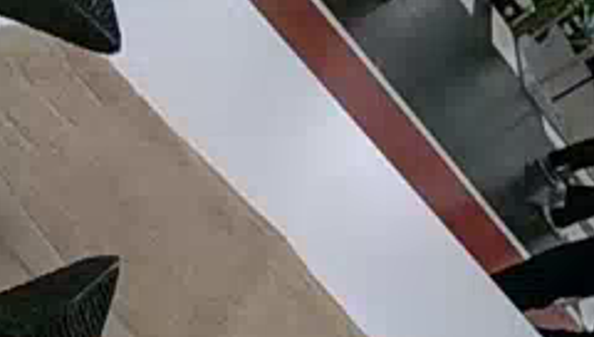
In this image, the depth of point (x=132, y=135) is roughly 34.6 centimetres.
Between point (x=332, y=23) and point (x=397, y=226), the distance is 260.2 centimetres.
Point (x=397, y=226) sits 54.2 centimetres from the camera.
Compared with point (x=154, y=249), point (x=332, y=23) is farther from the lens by 267.8 centimetres.
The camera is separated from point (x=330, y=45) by 283.5 centimetres.
